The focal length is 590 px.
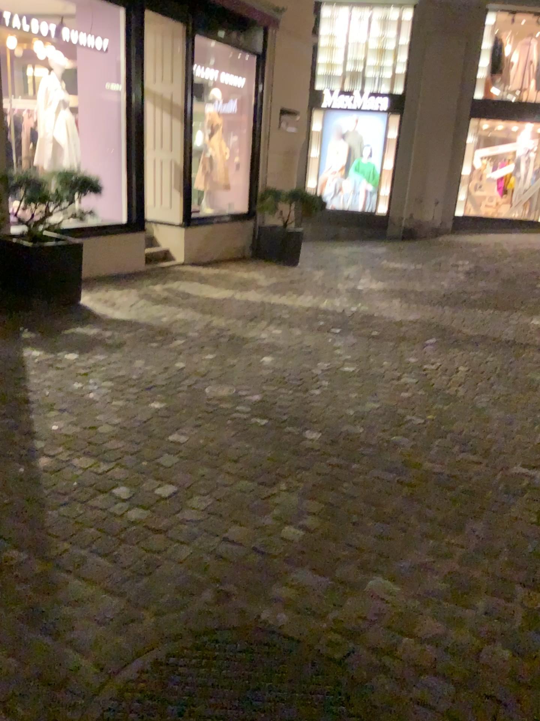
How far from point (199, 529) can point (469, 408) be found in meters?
1.97

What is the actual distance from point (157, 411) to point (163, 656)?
5.93ft

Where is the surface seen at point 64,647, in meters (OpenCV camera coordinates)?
(-0.56, 0.80, 1.62)

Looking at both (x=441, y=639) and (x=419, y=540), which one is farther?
(x=419, y=540)

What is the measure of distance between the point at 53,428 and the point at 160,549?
1.25 m

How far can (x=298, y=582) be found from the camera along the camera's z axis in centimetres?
191

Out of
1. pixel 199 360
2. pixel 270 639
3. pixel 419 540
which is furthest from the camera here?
pixel 199 360

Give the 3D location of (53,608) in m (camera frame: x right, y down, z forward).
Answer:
(-0.64, 0.76, 1.77)

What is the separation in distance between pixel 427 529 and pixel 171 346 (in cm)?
288

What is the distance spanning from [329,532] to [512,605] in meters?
0.66

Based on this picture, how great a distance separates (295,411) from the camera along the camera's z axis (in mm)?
3393

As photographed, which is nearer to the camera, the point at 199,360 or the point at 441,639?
the point at 441,639

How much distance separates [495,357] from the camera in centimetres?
459

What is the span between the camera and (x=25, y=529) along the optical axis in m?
2.16

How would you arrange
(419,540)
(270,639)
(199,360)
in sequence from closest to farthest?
(270,639) < (419,540) < (199,360)

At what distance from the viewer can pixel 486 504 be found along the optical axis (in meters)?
2.43

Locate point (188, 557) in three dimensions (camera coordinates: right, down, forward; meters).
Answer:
(-0.27, 0.70, 2.02)

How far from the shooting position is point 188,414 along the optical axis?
3291mm

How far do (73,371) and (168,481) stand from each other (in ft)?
5.63

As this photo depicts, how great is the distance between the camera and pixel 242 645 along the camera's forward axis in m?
1.65

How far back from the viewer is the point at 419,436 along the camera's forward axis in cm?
308

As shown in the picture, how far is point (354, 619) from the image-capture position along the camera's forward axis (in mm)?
1748
